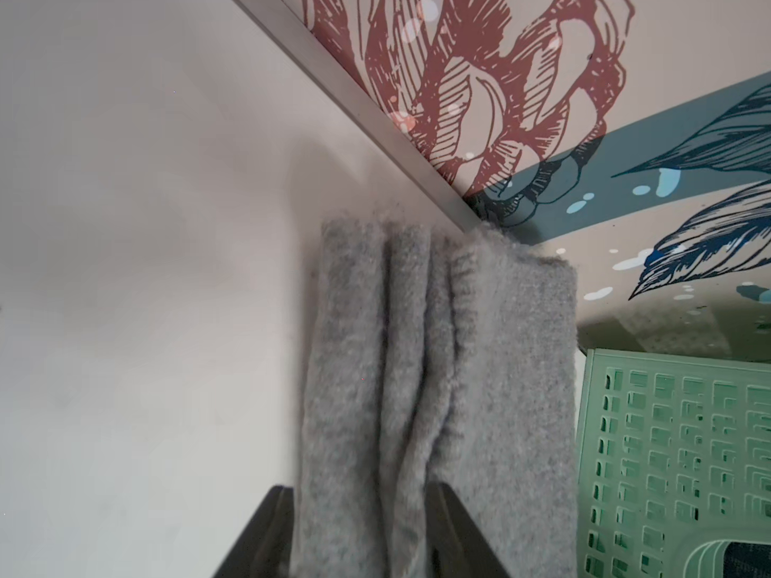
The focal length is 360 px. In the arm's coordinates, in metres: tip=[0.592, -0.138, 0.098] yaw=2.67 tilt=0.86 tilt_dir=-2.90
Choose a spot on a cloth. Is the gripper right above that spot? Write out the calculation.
Cloth: at (440, 380)
Spot straight below the gripper: (245, 428)
Error right in the image ~ 0.065 m
Error up in the image ~ 0.018 m
Image right, in the arm's axes = (cos(yaw), sin(yaw)) = (cos(2.67), sin(2.67)) = (-0.891, 0.454)
Image up, in the arm's axes = (-sin(yaw), cos(yaw)) = (-0.454, -0.891)
Move = error right * image right + error up * image up = 0.065 * (-0.891, 0.454) + 0.018 * (-0.454, -0.891) = (-0.066, 0.013) m
New position = tip + move = (0.592, -0.138) + (-0.066, 0.013) = (0.526, -0.125) m
Length of the move = sqrt((-0.066)**2 + 0.013**2) = 0.067 m
Lined up (within 0.02 m)? 0.067 >= 0.02, so no
